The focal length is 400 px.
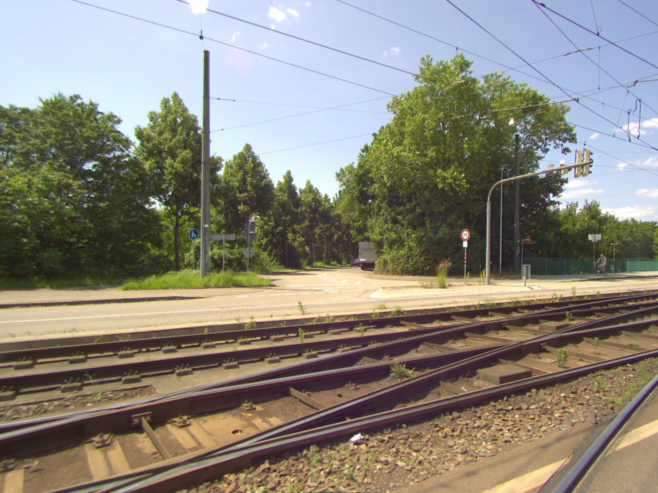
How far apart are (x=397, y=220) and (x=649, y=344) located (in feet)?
117

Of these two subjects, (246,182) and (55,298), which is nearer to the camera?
(55,298)

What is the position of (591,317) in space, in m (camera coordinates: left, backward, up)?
(-6.13, -9.36, -1.61)

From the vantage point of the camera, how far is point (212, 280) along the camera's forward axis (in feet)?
65.7

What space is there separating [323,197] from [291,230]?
15793 mm

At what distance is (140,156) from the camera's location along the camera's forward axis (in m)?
24.8

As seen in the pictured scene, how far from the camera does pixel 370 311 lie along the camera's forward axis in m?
10.3

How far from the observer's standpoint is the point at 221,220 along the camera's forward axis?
122 feet

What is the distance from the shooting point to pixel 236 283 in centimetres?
1943

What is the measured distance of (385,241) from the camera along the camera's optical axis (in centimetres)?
3833

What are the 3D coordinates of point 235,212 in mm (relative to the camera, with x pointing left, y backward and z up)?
(8819, -38198, 3055)

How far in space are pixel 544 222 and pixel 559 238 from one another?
10.0ft

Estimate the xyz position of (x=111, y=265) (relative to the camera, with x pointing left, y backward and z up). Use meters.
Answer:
(12.44, -23.39, -1.05)

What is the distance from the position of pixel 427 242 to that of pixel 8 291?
2765cm

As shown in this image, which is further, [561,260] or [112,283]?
[561,260]

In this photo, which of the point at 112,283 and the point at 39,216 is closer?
the point at 112,283

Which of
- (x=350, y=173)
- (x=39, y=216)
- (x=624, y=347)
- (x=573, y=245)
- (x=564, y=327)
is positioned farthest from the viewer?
(x=350, y=173)

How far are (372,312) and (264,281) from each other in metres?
12.2

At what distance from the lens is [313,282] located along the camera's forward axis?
20.6 meters

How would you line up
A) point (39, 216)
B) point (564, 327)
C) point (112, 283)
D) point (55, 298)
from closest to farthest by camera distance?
point (564, 327) < point (55, 298) < point (112, 283) < point (39, 216)

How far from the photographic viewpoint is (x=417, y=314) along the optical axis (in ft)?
32.8

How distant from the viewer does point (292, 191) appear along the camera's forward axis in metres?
50.8

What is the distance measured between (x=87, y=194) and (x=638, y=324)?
28488 mm
